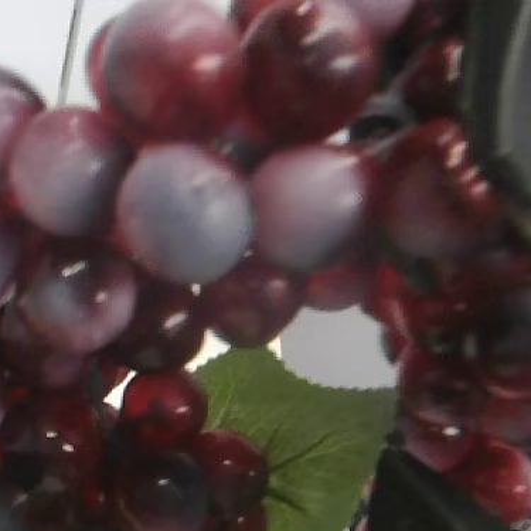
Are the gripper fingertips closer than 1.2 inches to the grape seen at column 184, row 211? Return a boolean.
false
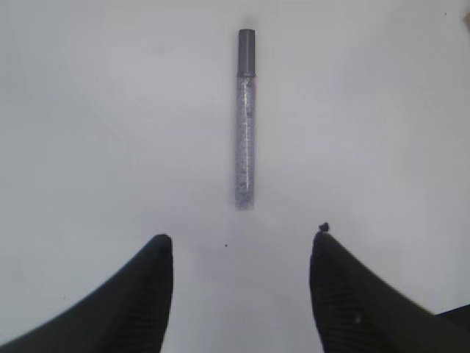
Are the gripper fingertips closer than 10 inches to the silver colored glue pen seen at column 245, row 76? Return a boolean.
true
